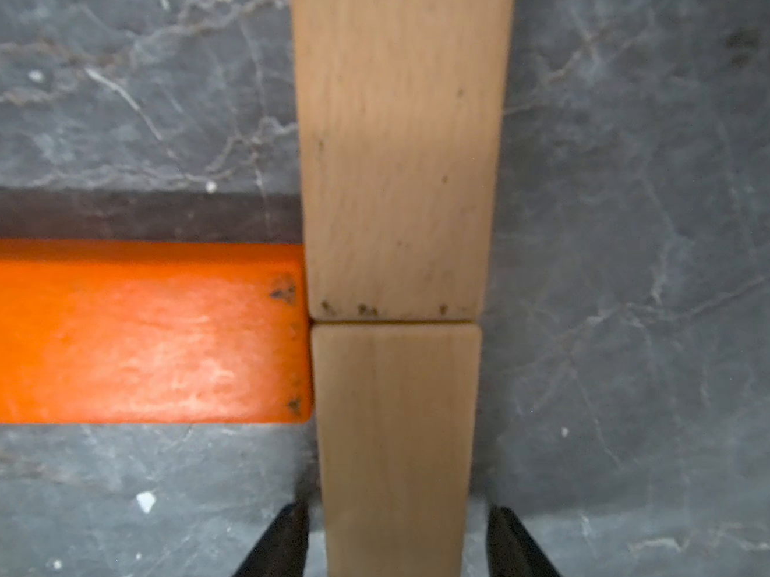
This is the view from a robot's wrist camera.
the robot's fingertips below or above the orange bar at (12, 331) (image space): Below.
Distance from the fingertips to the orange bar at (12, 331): 8.5 cm.
